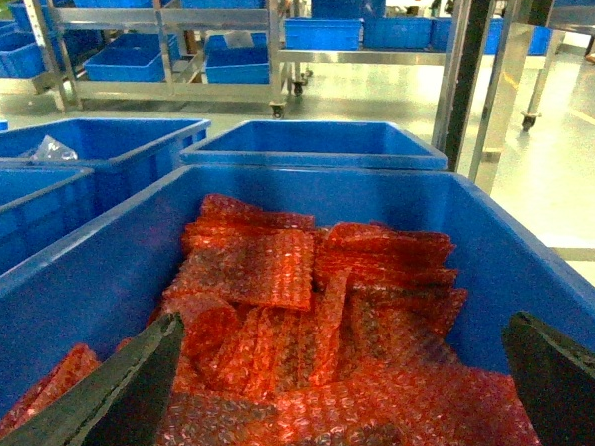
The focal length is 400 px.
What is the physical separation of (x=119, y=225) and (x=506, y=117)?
0.68 m

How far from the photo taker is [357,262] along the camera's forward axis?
0.41 m

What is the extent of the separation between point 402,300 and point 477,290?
7.0 centimetres

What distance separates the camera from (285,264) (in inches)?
15.51

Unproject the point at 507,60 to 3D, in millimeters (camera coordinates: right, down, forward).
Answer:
(354, -275, 671)

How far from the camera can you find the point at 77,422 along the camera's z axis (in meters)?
0.06

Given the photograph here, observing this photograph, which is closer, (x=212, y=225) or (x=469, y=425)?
(x=469, y=425)

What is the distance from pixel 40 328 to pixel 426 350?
284 mm

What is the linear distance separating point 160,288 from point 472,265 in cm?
30.7

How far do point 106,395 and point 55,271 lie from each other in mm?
224

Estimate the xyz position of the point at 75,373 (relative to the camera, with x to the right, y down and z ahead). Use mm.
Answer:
(-139, 94, 248)

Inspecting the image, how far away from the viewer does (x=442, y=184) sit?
49.1 cm

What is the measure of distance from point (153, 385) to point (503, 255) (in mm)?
306

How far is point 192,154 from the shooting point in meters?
0.52

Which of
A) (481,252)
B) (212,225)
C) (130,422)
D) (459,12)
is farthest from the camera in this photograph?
(459,12)

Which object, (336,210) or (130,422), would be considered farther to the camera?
(336,210)

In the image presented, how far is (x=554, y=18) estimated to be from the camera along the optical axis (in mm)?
581

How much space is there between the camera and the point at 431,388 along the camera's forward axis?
23.7cm

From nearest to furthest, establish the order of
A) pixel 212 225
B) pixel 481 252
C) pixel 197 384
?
pixel 197 384
pixel 481 252
pixel 212 225

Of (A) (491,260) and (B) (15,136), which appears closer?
(A) (491,260)

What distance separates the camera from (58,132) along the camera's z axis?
90.5 cm

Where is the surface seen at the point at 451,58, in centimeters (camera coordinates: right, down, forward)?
(27.0, -28.8, 70.0)

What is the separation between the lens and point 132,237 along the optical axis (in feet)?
1.16
